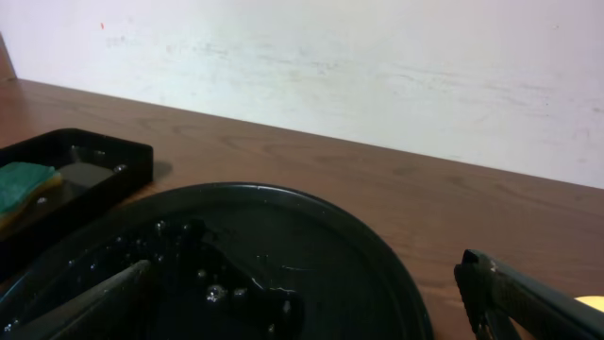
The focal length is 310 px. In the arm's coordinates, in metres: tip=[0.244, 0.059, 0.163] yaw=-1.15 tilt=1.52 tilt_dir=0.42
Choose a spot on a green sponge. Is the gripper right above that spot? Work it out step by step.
Green sponge: pixel (25, 178)
Going straight down, the gripper lands: below the image
Gap right in the image: about -0.336 m
Gap up in the image: about 0.259 m
Image right, in the arm's axes = (cos(yaw), sin(yaw)) = (cos(-1.15), sin(-1.15)) = (0.408, -0.913)
Image up, in the arm's axes = (-sin(yaw), cos(yaw)) = (0.913, 0.408)
Move = gap right * image right + gap up * image up = -0.336 * (0.408, -0.913) + 0.259 * (0.913, 0.408) = (0.099, 0.412) m
Goal = tip + move = (0.244, 0.059) + (0.099, 0.412) = (0.343, 0.471) m
Distance to move = sqrt(0.099^2 + 0.412^2) = 0.424 m
Lined up (within 0.02 m)? 0.424 >= 0.02, so no
